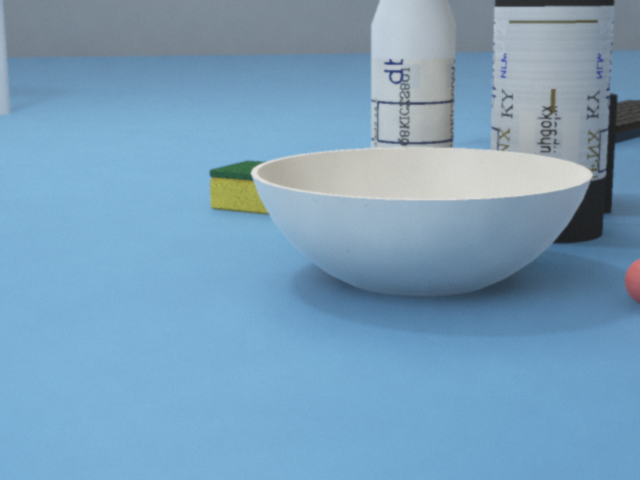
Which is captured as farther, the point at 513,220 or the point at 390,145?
the point at 390,145

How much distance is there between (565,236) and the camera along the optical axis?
686mm

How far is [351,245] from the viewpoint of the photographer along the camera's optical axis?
1.737 ft

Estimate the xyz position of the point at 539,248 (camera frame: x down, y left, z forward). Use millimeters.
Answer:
(4, -114, 552)

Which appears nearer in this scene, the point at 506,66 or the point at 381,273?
the point at 381,273

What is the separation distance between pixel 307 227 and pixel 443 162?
6.62 inches

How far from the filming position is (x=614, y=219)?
2.500 ft

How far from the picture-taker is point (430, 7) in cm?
73.3

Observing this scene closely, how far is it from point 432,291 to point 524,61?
19.4cm

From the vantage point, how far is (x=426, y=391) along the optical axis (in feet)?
1.40

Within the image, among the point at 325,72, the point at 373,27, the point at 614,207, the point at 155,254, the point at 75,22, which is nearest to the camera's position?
the point at 155,254

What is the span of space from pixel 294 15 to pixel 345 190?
8.884ft

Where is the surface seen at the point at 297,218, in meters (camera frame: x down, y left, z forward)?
(-0.011, 0.011, 0.542)

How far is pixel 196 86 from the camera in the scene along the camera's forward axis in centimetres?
203.7

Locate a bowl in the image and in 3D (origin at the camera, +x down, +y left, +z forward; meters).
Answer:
(421,229), at (-0.005, -0.049, 0.511)

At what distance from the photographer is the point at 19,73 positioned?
2476mm

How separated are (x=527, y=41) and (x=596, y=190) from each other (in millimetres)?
108

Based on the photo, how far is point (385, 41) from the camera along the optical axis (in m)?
0.74
